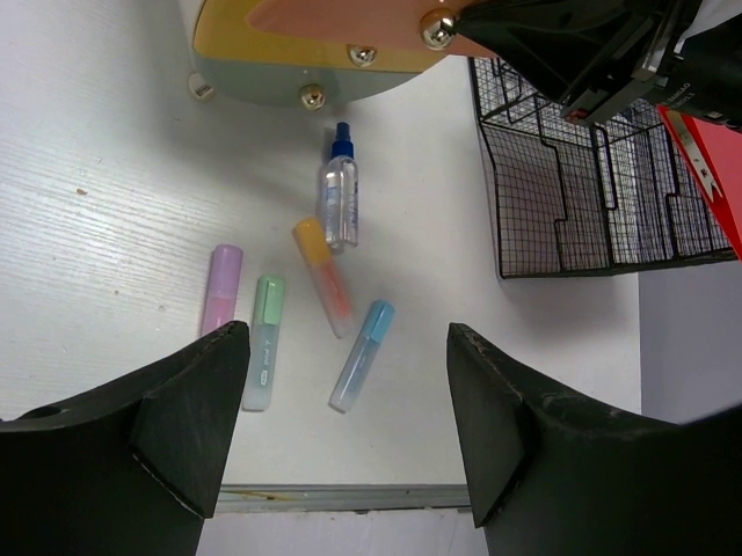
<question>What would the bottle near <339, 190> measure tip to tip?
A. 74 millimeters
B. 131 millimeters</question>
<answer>B</answer>
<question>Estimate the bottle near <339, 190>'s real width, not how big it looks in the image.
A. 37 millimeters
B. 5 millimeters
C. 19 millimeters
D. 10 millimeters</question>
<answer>A</answer>
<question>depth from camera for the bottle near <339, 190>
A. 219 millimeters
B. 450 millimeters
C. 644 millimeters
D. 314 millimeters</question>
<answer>B</answer>
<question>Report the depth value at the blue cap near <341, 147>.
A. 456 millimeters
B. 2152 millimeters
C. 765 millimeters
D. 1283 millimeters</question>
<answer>A</answer>
